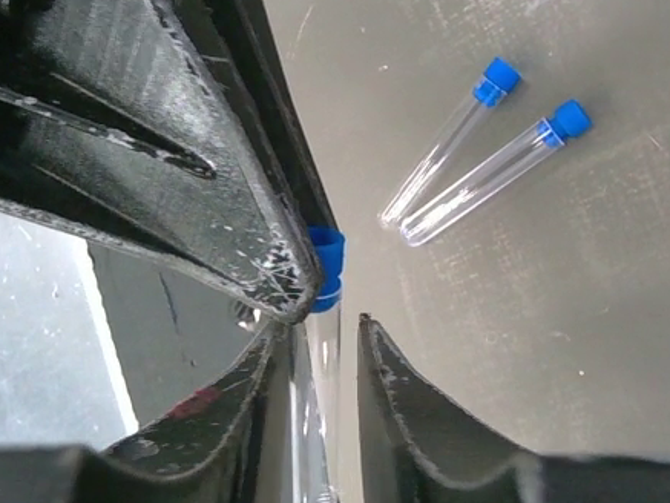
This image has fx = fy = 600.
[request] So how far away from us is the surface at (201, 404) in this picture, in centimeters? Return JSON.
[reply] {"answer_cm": 9.3}
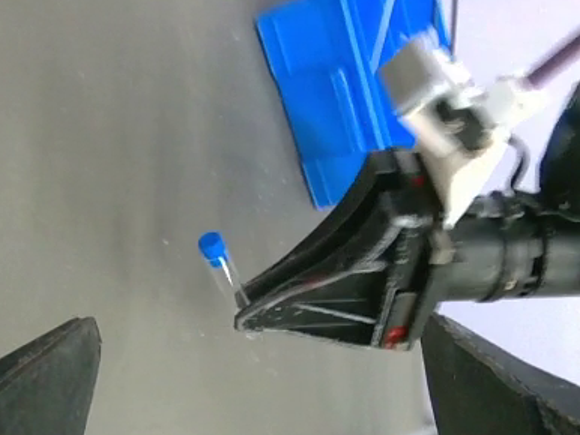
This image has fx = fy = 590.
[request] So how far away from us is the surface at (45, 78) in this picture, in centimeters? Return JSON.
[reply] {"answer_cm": 31.4}
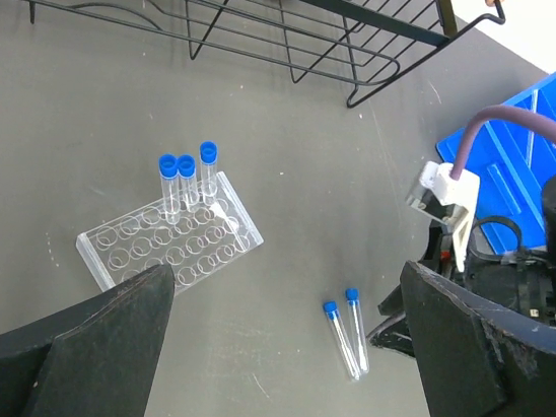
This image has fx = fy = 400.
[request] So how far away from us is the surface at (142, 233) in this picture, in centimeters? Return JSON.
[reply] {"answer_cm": 34.3}
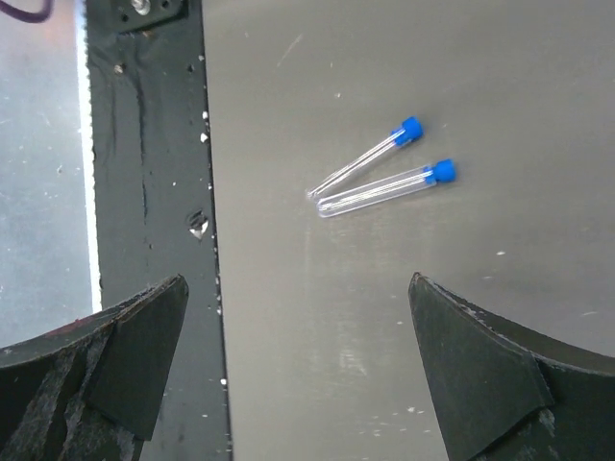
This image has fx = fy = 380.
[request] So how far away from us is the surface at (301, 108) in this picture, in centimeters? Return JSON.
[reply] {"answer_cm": 26.0}
